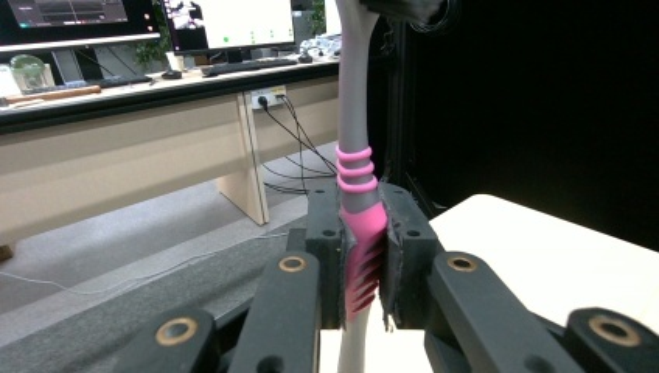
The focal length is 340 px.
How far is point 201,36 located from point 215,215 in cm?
89.7

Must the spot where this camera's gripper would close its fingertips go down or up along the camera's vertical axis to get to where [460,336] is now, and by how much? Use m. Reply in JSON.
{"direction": "down", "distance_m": 0.019}

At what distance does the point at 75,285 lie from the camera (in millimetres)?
1410

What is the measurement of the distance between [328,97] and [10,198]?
1.293 m

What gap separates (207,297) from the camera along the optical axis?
4.273ft

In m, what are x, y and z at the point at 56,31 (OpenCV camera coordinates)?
(-1.113, -0.632, 1.365)

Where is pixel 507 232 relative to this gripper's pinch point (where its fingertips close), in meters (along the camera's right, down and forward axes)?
(0.242, 0.057, 0.363)

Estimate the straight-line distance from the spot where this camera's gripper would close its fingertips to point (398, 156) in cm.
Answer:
132.5

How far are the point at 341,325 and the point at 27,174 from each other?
1398mm

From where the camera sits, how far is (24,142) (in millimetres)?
1044

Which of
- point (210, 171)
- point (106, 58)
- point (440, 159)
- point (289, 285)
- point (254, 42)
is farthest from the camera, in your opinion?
point (106, 58)

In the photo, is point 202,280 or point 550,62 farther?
point 202,280

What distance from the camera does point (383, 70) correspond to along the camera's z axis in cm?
130.7

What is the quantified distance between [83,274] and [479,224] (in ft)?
5.441

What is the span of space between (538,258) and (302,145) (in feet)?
4.527

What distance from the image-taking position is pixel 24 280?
1.457 metres

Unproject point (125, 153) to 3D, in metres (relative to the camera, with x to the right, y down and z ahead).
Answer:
(-0.751, -0.124, 1.231)

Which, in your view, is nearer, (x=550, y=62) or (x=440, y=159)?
(x=550, y=62)

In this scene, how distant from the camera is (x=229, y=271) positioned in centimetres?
143.3

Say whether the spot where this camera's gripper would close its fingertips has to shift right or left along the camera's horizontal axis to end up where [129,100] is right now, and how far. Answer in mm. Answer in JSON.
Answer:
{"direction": "left", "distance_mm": 470}

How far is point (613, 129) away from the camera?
0.860 metres

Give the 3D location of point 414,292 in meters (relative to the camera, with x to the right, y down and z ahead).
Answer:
(0.020, 0.025, 0.080)

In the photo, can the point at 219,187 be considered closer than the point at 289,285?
No

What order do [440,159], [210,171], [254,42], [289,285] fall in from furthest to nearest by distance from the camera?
[254,42], [210,171], [440,159], [289,285]

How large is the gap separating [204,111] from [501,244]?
4.004 ft

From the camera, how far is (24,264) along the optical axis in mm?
1554

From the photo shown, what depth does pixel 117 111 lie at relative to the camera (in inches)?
29.96
